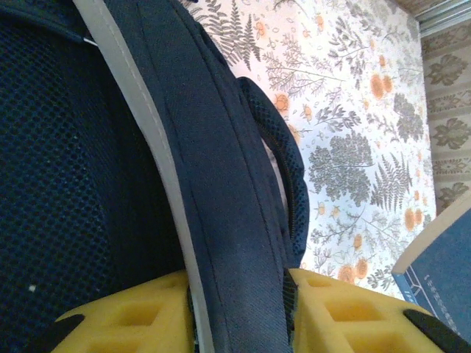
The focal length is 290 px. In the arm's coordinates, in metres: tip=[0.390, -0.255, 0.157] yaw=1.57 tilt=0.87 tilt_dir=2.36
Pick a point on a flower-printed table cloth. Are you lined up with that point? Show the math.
Flower-printed table cloth: at (335, 64)
Spot straight below the gripper: (117, 246)
Gap right in the picture ~ 0.275 m
Gap up in the picture ~ 0.221 m
Picture right, in the arm's axes = (cos(yaw), sin(yaw)) = (cos(1.57), sin(1.57)) = (0.001, 1.000)
Picture up, in the arm's axes = (-sin(yaw), cos(yaw)) = (-1.000, 0.001)
Move = gap right * picture right + gap up * picture up = 0.275 * (0.001, 1.000) + 0.221 * (-1.000, 0.001) = (-0.221, 0.275) m
Target = tip + move = (0.390, -0.255) + (-0.221, 0.275) = (0.169, 0.020) m
Length of the move = sqrt((-0.221)**2 + 0.275**2) = 0.353 m
Lined up (within 0.02 m)? 0.353 >= 0.02, so no
